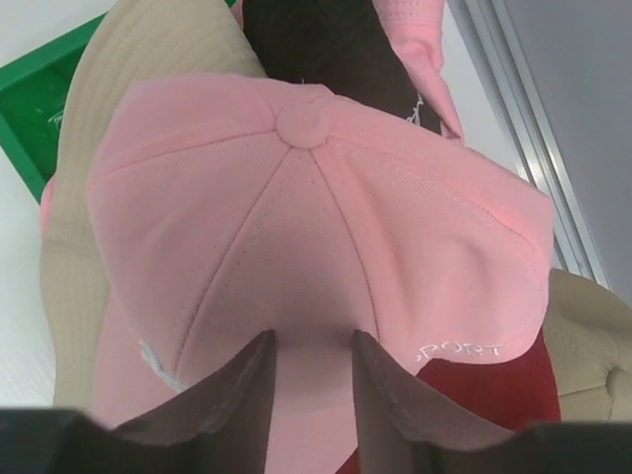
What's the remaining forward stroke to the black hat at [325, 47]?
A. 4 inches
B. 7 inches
B.

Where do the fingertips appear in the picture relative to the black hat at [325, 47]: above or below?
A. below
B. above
A.

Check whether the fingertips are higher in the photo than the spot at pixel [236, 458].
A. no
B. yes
B.

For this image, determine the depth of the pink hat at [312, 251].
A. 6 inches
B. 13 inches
A.

